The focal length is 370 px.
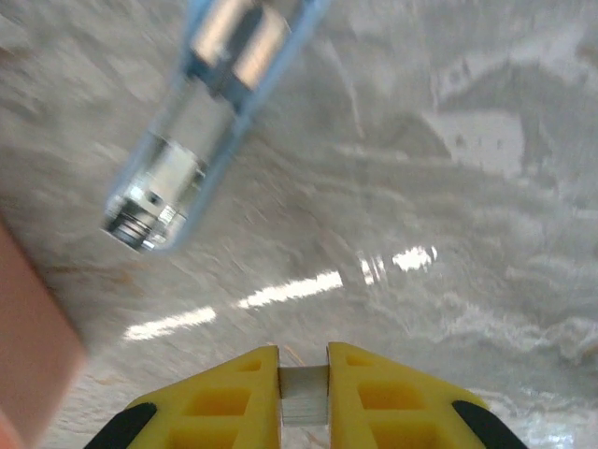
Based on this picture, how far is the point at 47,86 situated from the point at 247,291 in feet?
0.307

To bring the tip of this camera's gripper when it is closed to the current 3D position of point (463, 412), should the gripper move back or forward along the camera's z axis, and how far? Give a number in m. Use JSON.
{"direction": "back", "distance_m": 0.033}

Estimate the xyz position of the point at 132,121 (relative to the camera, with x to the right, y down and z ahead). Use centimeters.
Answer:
(-5.4, -3.3, 11.7)

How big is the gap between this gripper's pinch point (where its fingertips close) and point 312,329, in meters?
0.048

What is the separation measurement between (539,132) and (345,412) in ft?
0.355

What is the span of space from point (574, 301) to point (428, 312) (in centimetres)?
5.5

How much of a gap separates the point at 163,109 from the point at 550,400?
0.188 m

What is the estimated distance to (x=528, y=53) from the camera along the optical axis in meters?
0.110

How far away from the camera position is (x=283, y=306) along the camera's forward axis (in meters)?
0.138

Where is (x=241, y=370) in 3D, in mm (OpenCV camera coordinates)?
(-12, 31, 77)

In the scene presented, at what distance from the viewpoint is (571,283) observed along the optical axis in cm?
13.4

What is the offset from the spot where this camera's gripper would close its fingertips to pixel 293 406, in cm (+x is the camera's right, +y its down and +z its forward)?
(-0.3, 1.0, -0.3)

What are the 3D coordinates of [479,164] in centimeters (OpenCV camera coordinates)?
(5.9, -2.0, 12.0)

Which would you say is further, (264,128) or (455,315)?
(455,315)

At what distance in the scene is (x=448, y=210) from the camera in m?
0.125

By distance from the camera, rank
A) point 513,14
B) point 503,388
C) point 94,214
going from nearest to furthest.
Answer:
1. point 513,14
2. point 94,214
3. point 503,388

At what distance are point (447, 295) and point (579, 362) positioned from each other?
6.5cm

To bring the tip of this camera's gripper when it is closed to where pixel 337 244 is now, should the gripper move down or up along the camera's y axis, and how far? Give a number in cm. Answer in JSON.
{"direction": "up", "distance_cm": 2.8}

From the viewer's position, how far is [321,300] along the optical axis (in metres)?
0.137

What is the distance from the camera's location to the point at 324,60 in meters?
0.111

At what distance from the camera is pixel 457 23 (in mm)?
107

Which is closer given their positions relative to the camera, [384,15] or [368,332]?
[384,15]

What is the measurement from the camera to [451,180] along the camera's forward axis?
0.122m

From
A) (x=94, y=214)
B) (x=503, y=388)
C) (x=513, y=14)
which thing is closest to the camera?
(x=513, y=14)

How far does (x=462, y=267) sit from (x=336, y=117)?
0.071 meters

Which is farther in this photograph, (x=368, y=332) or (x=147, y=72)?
(x=368, y=332)

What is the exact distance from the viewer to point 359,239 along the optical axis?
5.09 inches
